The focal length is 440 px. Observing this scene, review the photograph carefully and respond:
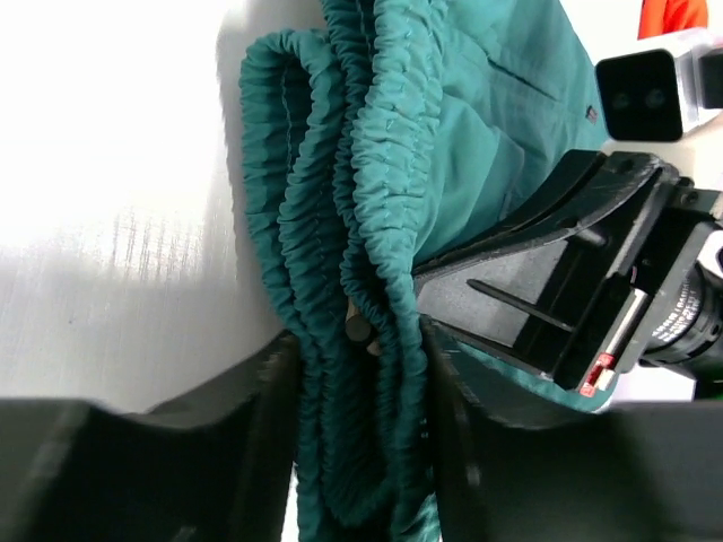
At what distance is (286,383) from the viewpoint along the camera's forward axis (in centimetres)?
10.6

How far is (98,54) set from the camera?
9.7 cm

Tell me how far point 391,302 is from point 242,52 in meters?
0.082

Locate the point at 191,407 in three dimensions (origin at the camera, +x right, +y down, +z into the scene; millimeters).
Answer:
(-31, 24, 79)

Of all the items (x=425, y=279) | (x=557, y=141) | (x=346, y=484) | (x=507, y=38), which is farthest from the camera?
(x=557, y=141)

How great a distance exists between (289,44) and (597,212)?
0.430 ft

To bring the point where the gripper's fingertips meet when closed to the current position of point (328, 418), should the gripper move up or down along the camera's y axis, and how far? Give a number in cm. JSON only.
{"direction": "down", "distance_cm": 2.3}

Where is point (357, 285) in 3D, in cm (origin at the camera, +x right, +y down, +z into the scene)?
(-0.1, 0.3, 12.1)

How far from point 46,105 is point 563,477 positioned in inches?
4.38

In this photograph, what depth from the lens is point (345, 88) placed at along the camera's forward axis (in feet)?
0.388

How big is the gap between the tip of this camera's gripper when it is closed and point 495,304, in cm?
6.3

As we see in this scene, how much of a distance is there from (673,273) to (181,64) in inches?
7.60

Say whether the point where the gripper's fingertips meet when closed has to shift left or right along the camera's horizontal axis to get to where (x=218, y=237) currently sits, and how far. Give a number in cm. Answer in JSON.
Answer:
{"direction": "left", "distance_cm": 3.9}

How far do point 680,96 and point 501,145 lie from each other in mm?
85

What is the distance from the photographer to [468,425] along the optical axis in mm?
74

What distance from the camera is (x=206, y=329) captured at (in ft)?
0.411

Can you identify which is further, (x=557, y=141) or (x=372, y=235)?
(x=557, y=141)

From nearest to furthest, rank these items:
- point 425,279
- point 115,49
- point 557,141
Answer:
point 115,49
point 425,279
point 557,141

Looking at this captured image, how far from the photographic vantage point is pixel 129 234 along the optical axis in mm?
106

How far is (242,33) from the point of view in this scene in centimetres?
12.4

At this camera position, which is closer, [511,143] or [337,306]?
[337,306]

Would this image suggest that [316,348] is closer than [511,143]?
Yes

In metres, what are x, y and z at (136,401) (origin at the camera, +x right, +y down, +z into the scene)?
(-0.057, 0.033, 0.112)

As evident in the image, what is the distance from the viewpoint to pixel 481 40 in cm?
19.1

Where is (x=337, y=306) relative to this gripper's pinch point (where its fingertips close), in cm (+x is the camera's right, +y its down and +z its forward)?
(-0.5, -0.8, -2.2)

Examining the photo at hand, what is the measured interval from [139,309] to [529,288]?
0.477 ft

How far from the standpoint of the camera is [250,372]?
0.099 meters
